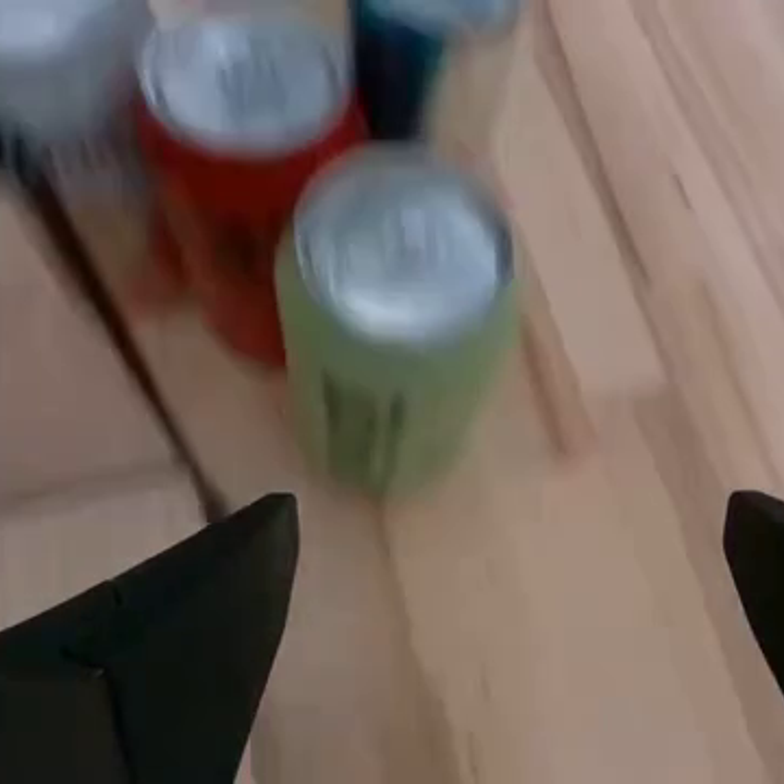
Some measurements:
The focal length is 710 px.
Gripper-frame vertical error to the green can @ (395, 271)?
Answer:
up by 2.5 centimetres
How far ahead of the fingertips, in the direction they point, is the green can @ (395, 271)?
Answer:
roughly 7.3 centimetres
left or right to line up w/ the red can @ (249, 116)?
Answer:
left
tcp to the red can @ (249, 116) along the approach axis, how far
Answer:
roughly 10.1 centimetres
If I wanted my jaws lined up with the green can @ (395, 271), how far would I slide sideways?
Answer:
left by 2.5 centimetres
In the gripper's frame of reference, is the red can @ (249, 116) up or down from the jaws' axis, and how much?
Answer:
up by 6.0 centimetres
